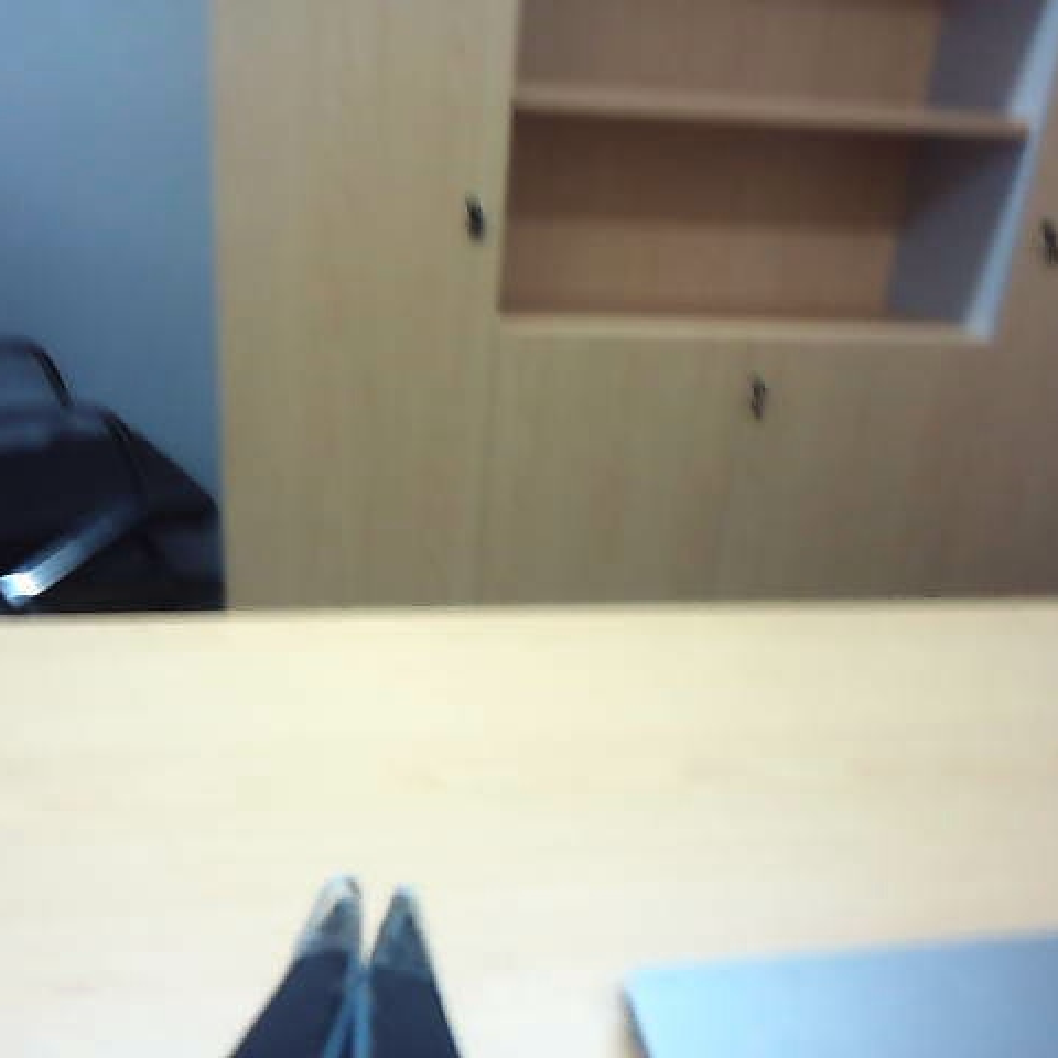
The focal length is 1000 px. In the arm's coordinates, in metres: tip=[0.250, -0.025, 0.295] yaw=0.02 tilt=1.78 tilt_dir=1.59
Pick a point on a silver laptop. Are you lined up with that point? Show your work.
Silver laptop: pixel (911, 1003)
Where the gripper would land if it went straight down: below the image
Gap right in the image ≈ 0.194 m
Gap up in the image ≈ 0.252 m
Image right, in the arm's axes = (cos(yaw), sin(yaw)) = (cos(0.02), sin(0.02)) = (1.000, 0.020)
Image up, in the arm's axes = (-sin(yaw), cos(yaw)) = (-0.020, 1.000)
Move = gap right * image right + gap up * image up = 0.194 * (1.000, 0.020) + 0.252 * (-0.020, 1.000) = (0.189, 0.256) m
Target = tip + move = (0.250, -0.025) + (0.189, 0.256) = (0.439, 0.231) m
Length of the move = sqrt(0.189^2 + 0.256^2) = 0.318 m
Lined up (within 0.02 m)? 0.318 >= 0.02, so no
